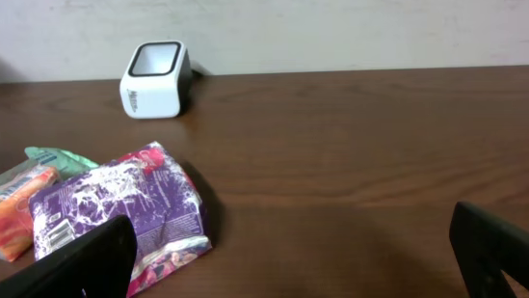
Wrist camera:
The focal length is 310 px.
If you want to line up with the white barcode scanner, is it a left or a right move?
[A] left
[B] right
[A] left
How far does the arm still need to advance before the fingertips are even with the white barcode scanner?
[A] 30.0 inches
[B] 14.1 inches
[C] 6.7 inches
[B] 14.1 inches
